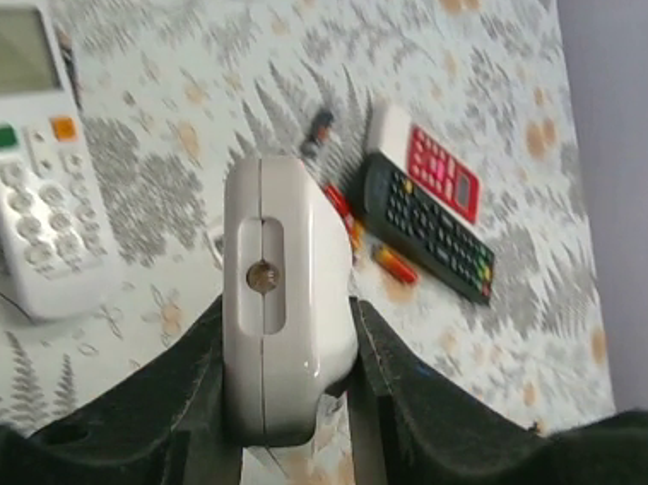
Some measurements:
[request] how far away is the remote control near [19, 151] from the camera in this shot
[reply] 265 millimetres
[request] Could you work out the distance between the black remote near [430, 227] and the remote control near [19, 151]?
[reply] 290 millimetres
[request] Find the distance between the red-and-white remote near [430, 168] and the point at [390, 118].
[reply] 51 millimetres
